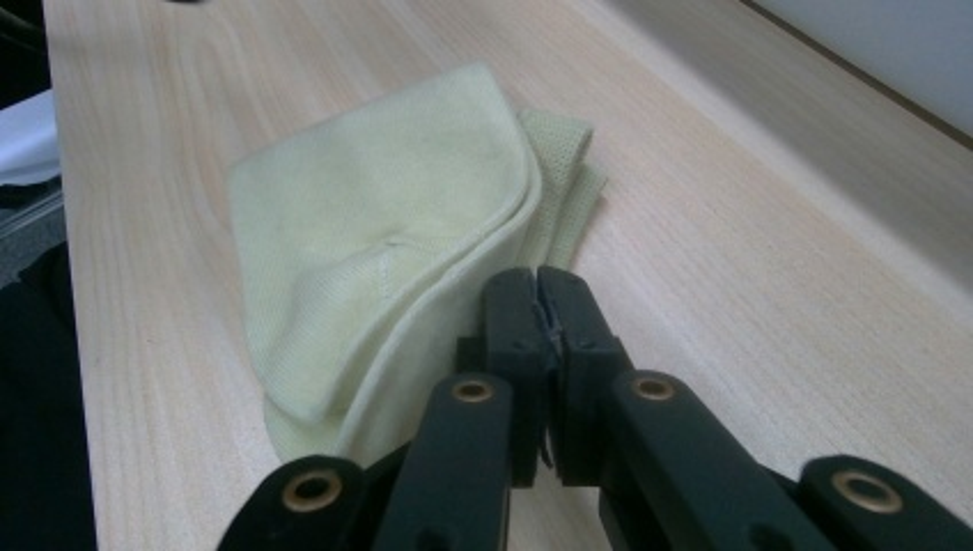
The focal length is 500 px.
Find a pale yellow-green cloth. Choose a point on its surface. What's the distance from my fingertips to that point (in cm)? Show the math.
Where the fingertips would meet: pixel (525, 304), depth: about 11.2 cm
Pale yellow-green cloth: pixel (430, 191), depth: about 11.7 cm
Forward = object depth - fingertip depth = 11.7 - 11.2 = 0.5 cm
Right of the fingertips: about -2.2 cm
Down from the fingertips: about -2.6 cm
Distance = sqrt(forward^2 + right^2 + down^2) = sqrt(0.5^2 + (-2.2)^2 + (-2.6)^2) = 3.4 cm
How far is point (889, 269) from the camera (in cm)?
11.5
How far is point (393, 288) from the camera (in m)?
0.102
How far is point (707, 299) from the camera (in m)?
0.119
